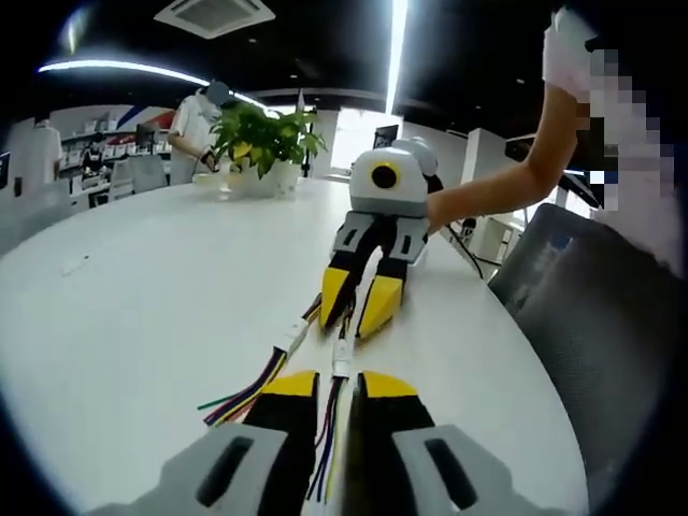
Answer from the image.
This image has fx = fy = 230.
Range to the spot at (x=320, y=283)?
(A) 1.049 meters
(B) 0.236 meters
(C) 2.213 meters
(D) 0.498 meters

B

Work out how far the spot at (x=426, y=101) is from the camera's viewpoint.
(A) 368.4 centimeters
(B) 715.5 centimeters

A

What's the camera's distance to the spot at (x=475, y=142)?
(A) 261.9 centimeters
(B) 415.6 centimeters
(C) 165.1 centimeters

B

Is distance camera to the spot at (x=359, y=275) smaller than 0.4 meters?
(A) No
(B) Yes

B

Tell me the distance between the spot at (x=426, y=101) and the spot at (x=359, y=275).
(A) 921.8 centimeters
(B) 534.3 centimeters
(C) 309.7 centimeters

B

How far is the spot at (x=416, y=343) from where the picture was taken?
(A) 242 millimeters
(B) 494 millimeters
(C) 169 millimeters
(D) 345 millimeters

C

